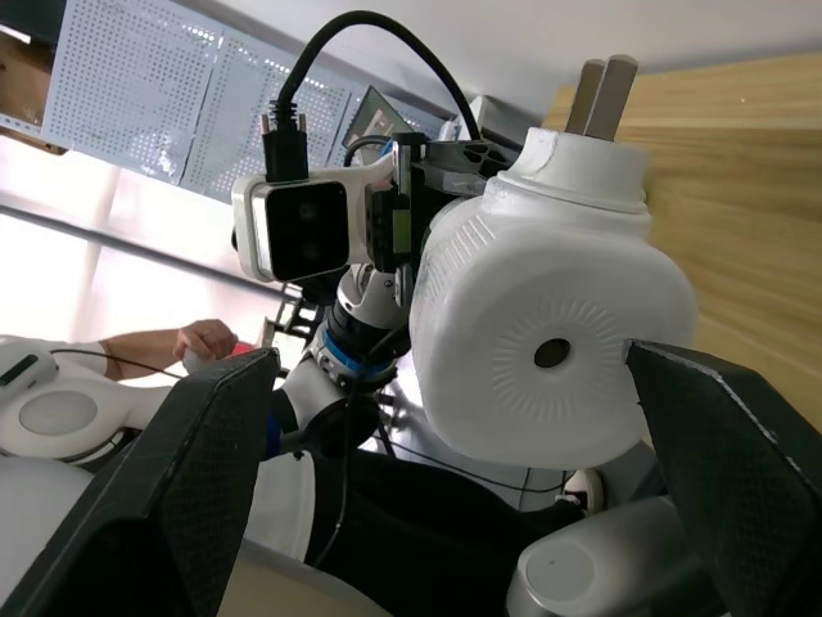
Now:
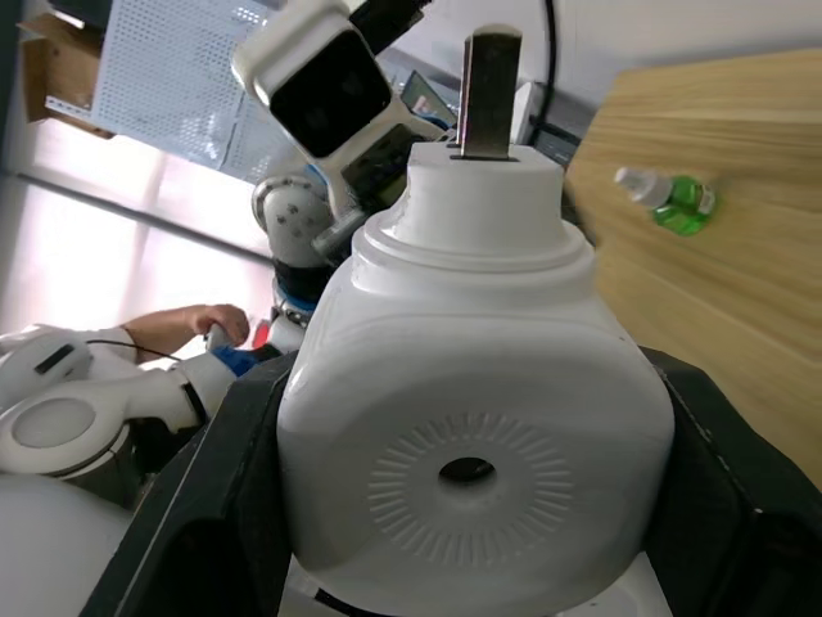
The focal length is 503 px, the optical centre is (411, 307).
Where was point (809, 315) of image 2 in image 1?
[721, 288]
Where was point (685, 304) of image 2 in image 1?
hidden
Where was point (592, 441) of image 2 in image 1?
moved
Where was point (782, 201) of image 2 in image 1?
[697, 194]
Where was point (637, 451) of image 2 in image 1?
moved
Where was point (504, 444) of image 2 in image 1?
moved
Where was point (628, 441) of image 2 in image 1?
moved
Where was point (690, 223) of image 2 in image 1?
hidden
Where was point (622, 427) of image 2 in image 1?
moved
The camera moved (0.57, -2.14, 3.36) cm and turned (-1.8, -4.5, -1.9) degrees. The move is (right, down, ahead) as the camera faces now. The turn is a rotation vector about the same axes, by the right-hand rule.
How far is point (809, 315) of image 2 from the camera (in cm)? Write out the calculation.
Same point in image 1: (721, 288)
Lens distortion: too large to triangulate
Depth by eye ≈ 30.3 cm
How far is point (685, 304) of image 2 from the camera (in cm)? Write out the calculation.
Same point in image 1: hidden, so can't triangulate
Depth by eye ≈ 39.9 cm
